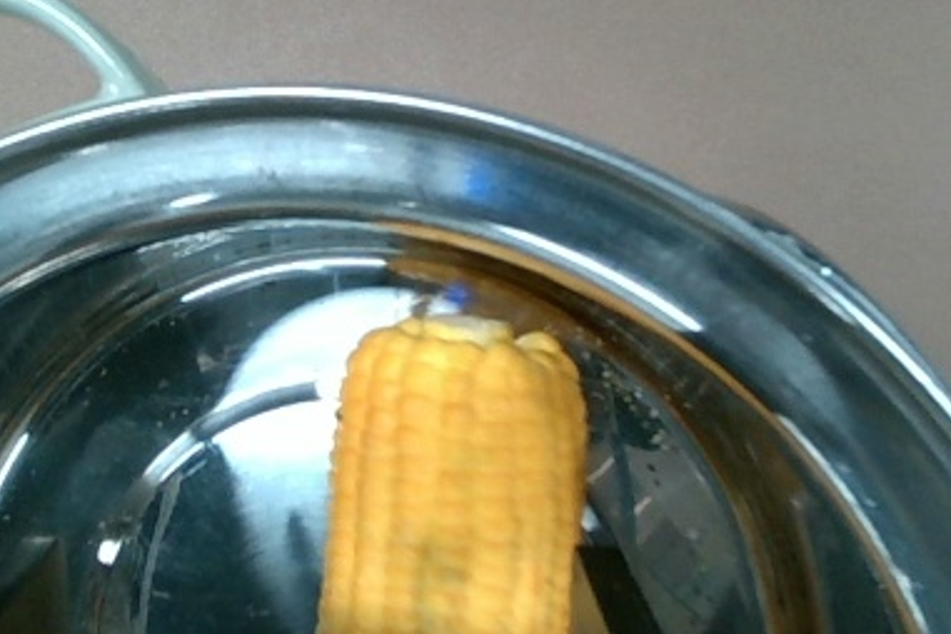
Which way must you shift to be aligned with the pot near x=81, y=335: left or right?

left

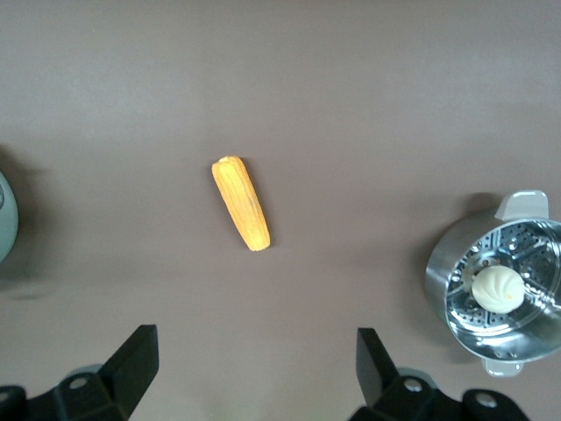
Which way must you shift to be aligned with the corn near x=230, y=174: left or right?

left

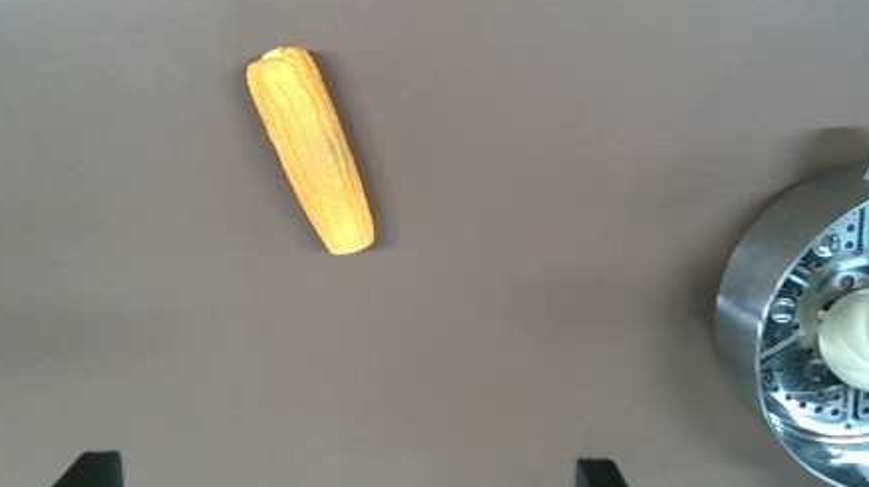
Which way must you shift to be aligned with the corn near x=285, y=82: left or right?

left

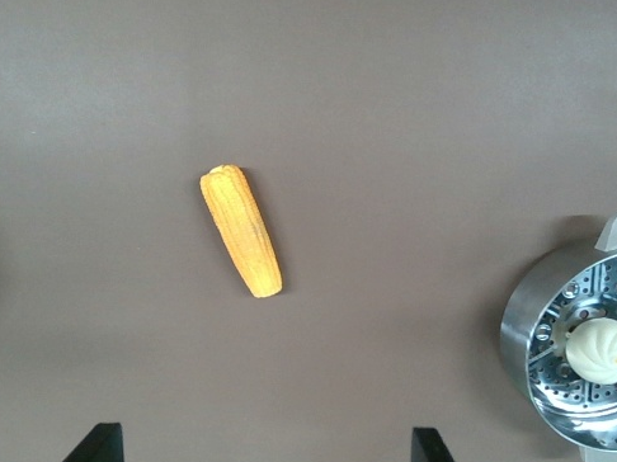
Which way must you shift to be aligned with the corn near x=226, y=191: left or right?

left

